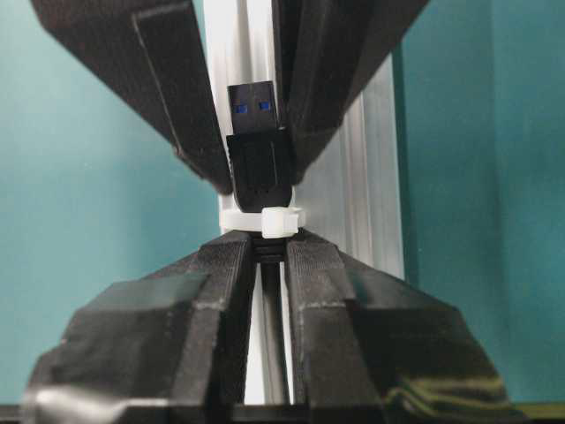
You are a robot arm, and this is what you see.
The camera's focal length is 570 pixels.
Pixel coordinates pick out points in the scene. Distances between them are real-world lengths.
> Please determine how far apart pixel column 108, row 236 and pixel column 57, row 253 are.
0.020 meters
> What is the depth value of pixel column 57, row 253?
0.217 meters
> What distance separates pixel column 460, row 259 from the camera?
0.216 meters
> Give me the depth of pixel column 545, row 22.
0.213 meters
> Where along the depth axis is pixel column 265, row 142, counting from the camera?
0.149 meters
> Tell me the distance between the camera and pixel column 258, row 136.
0.149 meters
